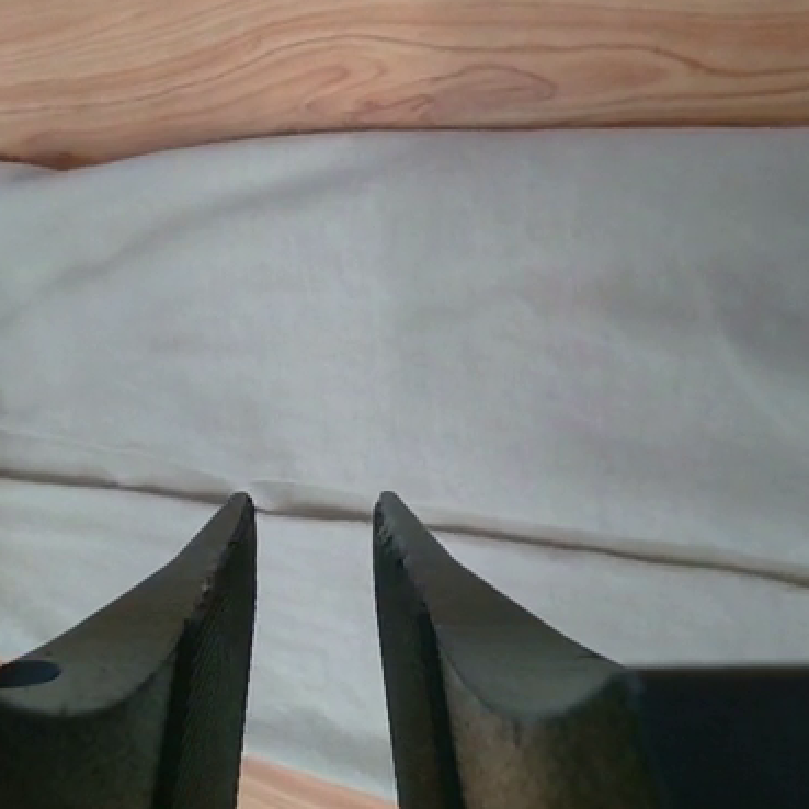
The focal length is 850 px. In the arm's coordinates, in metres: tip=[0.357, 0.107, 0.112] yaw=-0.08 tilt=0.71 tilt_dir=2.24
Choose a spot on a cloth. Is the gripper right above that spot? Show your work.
Cloth: at (693, 380)
Spot straight below the gripper: (495, 366)
Gap right in the picture ≈ 0.048 m
Gap up in the picture ≈ 0.005 m
Picture right, in the arm's axes = (cos(yaw), sin(yaw)) = (cos(-0.08), sin(-0.08)) = (0.997, -0.080)
Picture up, in the arm's axes = (-sin(yaw), cos(yaw)) = (0.080, 0.997)
Move = gap right × picture right + gap up × picture up = 0.048 × (0.997, -0.080) + 0.005 × (0.080, 0.997) = (0.048, 0.001) m
Target = tip + move = (0.357, 0.107) + (0.048, 0.001) = (0.405, 0.108) m
Distance to move = √(0.048² + 0.001²) = 0.048 m
Lined up (within 0.02 m)? 0.048 ≥ 0.02, so no
